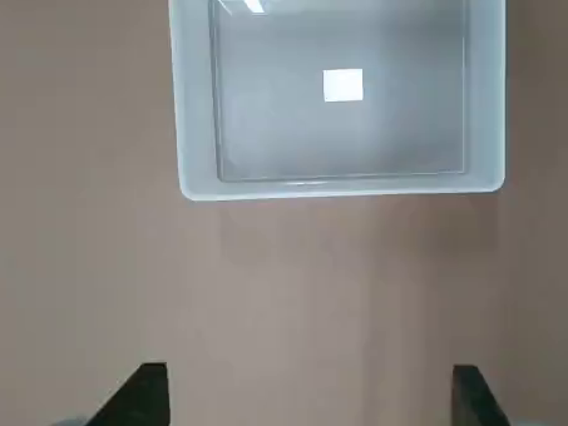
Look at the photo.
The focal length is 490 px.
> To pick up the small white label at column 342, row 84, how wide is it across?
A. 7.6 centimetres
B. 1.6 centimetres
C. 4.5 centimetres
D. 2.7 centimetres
C
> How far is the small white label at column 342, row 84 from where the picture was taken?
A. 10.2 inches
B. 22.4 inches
B
